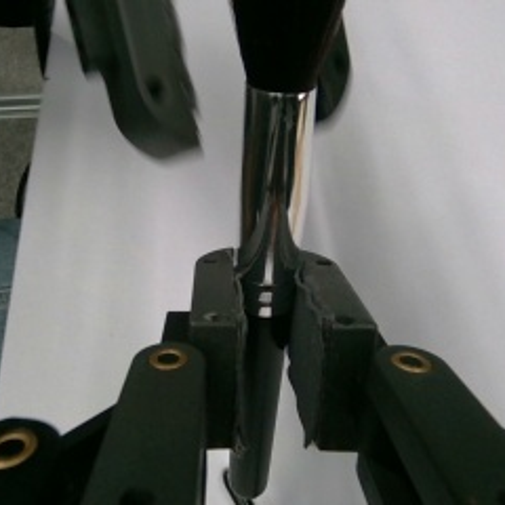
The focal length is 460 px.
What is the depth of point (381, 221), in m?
0.218
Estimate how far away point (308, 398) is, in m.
0.080
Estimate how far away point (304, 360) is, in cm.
8.4
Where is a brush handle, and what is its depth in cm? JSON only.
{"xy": [287, 28], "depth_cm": 6.7}
